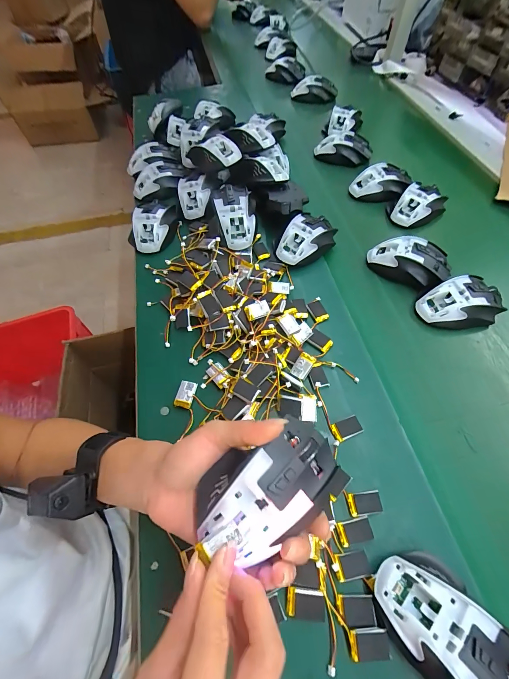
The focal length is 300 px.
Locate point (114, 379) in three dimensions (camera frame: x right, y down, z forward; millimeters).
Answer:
(-438, 124, 933)

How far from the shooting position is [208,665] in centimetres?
15.0

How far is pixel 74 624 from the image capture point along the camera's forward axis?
0.279 m

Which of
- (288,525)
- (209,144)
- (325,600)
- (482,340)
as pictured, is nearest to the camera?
(288,525)

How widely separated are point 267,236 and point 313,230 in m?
0.086

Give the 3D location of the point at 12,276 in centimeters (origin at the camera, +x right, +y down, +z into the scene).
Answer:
(-134.1, -34.8, 165.5)

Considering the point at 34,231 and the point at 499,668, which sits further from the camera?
the point at 34,231

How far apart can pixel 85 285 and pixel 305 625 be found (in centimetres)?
172.0

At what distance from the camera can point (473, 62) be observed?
27.69 inches

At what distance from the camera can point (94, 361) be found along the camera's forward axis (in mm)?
868

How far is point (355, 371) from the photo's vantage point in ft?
1.239

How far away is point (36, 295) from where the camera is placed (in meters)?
1.614

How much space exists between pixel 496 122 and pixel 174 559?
1.050 m

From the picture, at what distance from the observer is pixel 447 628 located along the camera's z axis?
22.4 centimetres

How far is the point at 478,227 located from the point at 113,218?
1.854 meters

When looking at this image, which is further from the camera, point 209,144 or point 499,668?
point 209,144

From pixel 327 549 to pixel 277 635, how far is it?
0.128 meters

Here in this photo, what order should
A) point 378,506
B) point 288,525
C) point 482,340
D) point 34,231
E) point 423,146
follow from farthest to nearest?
point 34,231, point 423,146, point 482,340, point 378,506, point 288,525

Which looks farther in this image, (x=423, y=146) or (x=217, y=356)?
(x=423, y=146)

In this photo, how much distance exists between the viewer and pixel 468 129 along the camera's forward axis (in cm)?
67.9

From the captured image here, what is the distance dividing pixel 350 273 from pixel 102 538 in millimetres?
499

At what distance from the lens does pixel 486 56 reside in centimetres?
68.4

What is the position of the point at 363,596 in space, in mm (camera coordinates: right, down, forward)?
(95, 224, 260)
